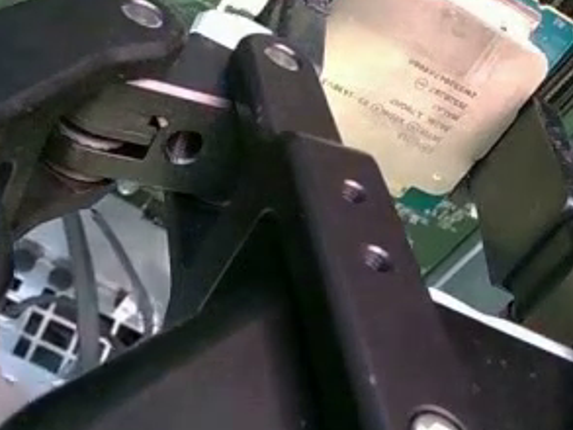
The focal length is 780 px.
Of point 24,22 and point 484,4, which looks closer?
point 24,22

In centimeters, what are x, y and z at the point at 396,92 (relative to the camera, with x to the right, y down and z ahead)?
(2.1, -2.4, 14.8)

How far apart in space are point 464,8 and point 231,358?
0.09 m

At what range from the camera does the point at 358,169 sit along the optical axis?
93 millimetres

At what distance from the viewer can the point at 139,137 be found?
0.351ft

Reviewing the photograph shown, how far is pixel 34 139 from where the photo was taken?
94mm

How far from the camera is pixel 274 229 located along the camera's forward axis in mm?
91

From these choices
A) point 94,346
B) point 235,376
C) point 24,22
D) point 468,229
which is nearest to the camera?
point 235,376

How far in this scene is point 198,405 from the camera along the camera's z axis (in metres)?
0.07

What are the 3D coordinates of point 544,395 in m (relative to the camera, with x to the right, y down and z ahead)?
(0.029, 0.020, 0.087)

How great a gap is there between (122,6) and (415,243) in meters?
0.20

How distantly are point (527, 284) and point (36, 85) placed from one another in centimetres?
8.5

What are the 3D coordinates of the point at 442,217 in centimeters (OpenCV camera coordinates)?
(5.7, 0.1, 27.8)

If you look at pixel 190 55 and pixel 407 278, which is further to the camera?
pixel 190 55

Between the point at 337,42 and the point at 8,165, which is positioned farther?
the point at 337,42

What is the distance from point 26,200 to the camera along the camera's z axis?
0.336 feet

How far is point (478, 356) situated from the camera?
0.09m

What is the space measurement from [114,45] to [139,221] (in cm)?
21.3

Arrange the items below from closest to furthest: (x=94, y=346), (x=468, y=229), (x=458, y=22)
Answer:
1. (x=458, y=22)
2. (x=94, y=346)
3. (x=468, y=229)

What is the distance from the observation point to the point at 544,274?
12.6cm

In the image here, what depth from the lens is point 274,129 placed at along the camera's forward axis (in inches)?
3.84
